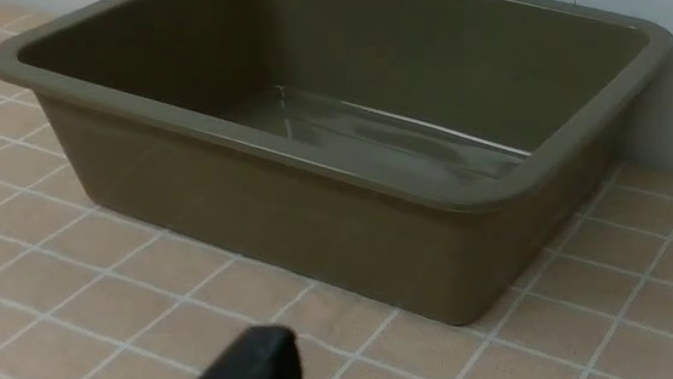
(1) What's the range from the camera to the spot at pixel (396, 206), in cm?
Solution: 46.6
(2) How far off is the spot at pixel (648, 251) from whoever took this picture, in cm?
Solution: 55.1
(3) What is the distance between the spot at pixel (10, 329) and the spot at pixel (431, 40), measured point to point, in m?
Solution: 0.282
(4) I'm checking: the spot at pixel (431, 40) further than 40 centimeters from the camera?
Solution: Yes.
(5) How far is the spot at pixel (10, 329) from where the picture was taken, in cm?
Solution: 53.0
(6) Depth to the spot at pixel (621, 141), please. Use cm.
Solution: 62.7
